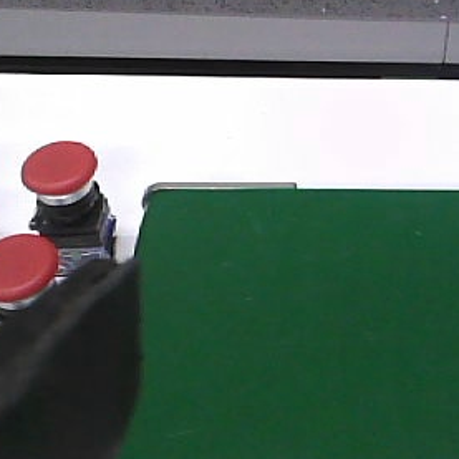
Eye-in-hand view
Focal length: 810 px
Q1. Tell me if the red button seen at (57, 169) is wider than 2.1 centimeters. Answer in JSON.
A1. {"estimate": true}

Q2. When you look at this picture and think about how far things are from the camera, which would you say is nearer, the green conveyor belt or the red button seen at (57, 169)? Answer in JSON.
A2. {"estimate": "green conveyor belt"}

